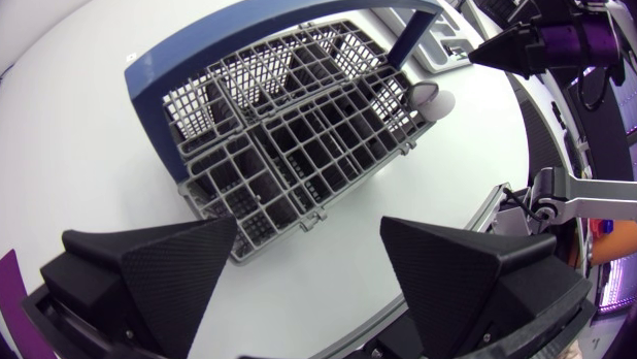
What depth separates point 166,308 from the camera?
0.05 metres

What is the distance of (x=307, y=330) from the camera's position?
0.23 meters

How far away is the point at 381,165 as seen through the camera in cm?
17.2

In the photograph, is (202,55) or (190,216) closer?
(202,55)

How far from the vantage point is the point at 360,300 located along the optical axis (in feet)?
0.85

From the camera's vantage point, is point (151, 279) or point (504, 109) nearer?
point (151, 279)

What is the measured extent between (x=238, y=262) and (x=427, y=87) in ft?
0.66

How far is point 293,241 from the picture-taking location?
25.7 centimetres

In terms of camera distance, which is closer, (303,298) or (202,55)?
(202,55)

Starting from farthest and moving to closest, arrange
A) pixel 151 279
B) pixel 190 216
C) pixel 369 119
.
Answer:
pixel 190 216 > pixel 369 119 > pixel 151 279

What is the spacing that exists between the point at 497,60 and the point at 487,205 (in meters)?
0.27

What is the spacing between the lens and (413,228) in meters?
0.08

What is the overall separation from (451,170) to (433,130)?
0.250 feet

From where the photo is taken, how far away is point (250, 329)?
0.22 meters

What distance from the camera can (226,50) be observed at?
2.48 inches

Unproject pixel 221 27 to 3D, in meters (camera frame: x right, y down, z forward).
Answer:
(-0.031, -0.049, 0.059)

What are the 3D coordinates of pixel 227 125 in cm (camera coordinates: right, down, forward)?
(-6.3, -3.7, 15.0)

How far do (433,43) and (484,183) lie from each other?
0.31 meters

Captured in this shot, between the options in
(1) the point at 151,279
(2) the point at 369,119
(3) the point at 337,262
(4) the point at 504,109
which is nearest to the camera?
(1) the point at 151,279

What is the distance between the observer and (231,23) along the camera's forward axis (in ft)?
0.20

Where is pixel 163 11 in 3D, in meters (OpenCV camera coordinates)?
(-0.294, -0.314, 0.284)

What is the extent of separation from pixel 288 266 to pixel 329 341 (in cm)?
11.3

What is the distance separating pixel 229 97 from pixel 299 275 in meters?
0.20
